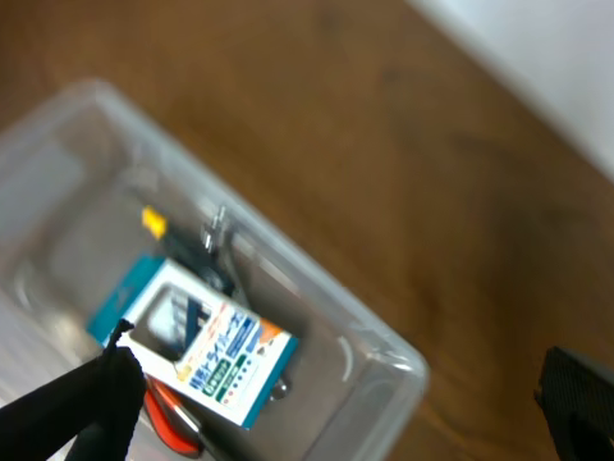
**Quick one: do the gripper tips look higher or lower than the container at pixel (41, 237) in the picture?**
lower

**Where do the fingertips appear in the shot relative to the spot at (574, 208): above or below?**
below

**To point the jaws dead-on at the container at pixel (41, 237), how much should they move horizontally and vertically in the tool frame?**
252 mm to the left and 80 mm down

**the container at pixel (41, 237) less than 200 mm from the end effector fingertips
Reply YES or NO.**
NO

